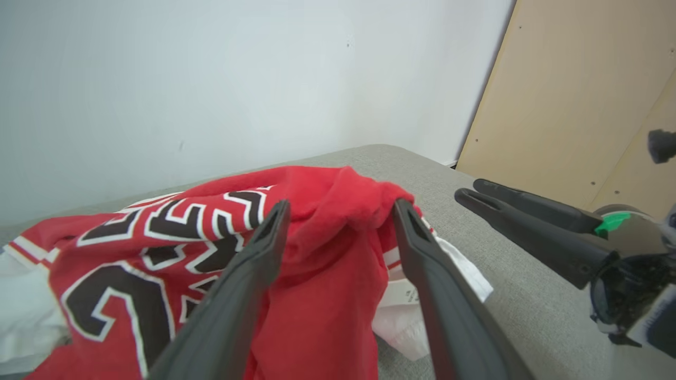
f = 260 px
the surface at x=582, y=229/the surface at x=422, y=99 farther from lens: the surface at x=422, y=99
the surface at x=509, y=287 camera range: 29.6 cm
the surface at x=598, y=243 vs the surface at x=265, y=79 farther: the surface at x=265, y=79
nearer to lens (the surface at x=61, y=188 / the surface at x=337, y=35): the surface at x=61, y=188
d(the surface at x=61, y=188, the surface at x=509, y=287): 64.4 cm
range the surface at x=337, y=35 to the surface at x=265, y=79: 20.8 cm
